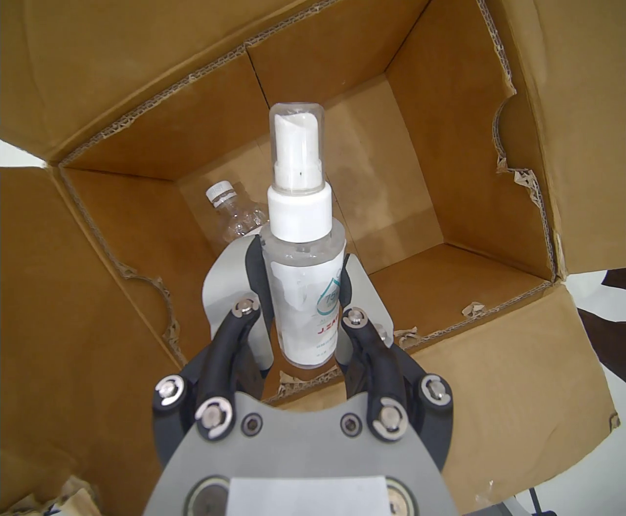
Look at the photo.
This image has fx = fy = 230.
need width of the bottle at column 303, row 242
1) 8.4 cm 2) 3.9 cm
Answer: 2) 3.9 cm
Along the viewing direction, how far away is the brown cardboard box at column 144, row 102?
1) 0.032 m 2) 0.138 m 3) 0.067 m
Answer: 2) 0.138 m
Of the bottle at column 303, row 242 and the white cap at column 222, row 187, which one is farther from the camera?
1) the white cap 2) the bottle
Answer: 1) the white cap
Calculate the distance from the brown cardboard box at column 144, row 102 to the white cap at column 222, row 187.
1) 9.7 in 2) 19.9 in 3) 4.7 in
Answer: 3) 4.7 in
